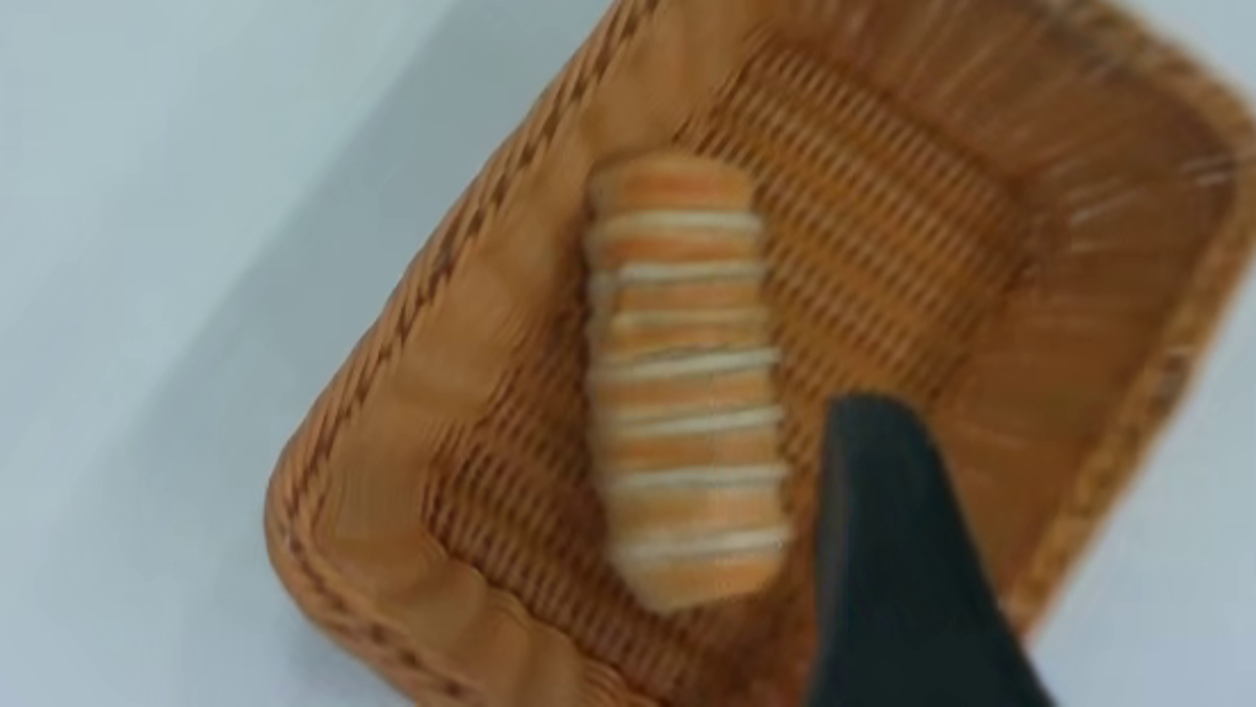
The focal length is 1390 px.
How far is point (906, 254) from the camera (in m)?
0.517
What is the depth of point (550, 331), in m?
0.497
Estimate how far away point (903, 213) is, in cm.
52.0
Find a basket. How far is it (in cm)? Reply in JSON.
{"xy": [1013, 194], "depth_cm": 51.9}
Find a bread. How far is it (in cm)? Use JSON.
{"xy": [684, 354], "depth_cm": 45.5}
